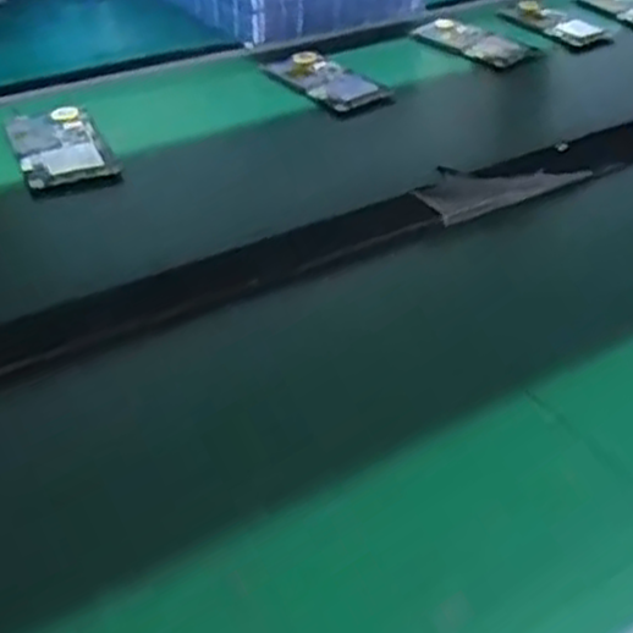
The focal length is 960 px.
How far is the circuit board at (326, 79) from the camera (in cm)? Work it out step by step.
Edge pixels: (262, 69), (390, 97)
Real size ≈ 12.0 cm
Size in pixels = √((390 − 262)² + (97 − 69)²) = 131 px
Distance from the camera = focal length × real size / size in pixels = 960 × 12.0 / 131 = 87.9 cm
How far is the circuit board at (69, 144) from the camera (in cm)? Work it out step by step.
Edge pixels: (19, 168), (111, 149)
Real size ≈ 7.2 cm
Size in pixels = √((111 − 19)² + (168 − 149)²) = 94 px
Distance from the camera = focal length × real size / size in pixels = 960 × 7.2 / 94 = 73.5 cm
